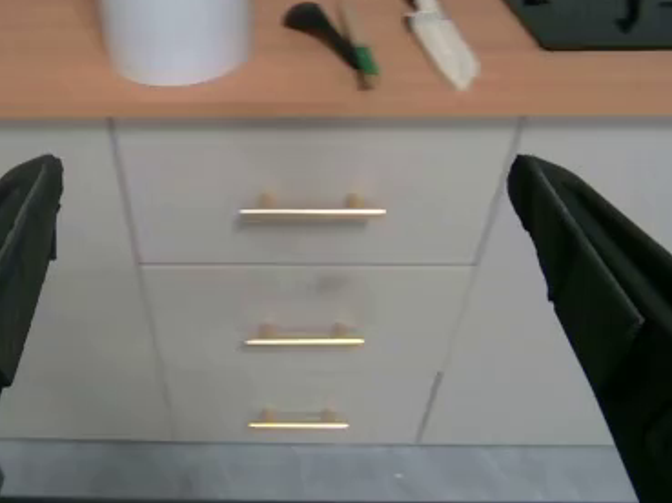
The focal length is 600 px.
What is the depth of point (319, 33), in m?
0.624
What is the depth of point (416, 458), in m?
1.022
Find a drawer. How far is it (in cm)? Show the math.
Pixel: (423, 168)
Opposite edges: (130, 193), (494, 193)
Apparent size = 494 - 130 = 364 px
Physical size ≈ 37.6 cm
Distance = focal length × physical size / apparent size = 600 × 37.6 / 364 = 62.0 cm
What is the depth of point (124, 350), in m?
0.812
